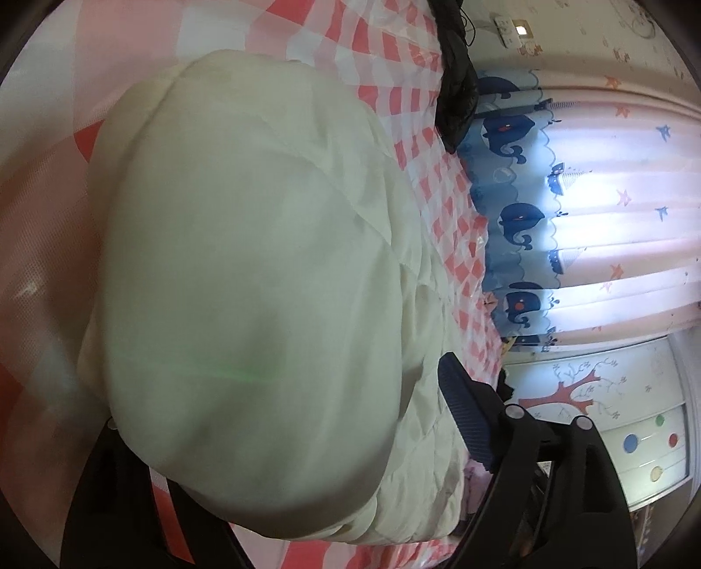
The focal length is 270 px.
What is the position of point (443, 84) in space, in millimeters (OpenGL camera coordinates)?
(281, 584, -583)

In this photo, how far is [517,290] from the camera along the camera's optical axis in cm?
128.7

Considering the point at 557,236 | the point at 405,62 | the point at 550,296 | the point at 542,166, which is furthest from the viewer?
the point at 550,296

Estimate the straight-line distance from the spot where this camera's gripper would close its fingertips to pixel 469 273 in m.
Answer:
0.825

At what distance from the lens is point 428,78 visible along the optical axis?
45.4cm

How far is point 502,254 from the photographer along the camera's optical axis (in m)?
1.163

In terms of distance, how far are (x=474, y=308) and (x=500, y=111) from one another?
765 millimetres

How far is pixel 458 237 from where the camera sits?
30.68 inches

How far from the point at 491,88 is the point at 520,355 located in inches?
69.50

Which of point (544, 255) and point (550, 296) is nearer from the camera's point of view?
point (544, 255)

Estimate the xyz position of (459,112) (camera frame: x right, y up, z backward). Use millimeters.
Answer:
(361, 551, -672)

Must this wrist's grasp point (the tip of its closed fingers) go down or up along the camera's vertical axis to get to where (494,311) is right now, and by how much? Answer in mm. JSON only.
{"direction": "down", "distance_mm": 112}

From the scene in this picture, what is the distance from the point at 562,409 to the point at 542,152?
1688 millimetres

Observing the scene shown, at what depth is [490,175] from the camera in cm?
91.5

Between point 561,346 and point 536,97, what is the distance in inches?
60.42

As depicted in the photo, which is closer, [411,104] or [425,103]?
[411,104]

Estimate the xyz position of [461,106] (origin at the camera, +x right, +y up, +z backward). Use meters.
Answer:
(0.365, 0.569, -0.656)

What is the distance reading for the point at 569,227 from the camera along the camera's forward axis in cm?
90.7

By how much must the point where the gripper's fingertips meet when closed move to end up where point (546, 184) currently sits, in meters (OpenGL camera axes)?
(0.835, 0.462, -0.705)

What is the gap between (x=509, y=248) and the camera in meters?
1.124

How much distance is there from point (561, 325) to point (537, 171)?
3.329 ft

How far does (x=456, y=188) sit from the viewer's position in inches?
30.76

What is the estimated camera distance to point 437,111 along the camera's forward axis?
2.263 feet

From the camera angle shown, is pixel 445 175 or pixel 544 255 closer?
pixel 445 175

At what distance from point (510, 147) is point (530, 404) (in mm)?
1701

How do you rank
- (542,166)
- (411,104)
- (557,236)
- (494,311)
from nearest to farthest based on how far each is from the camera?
(411,104)
(542,166)
(557,236)
(494,311)
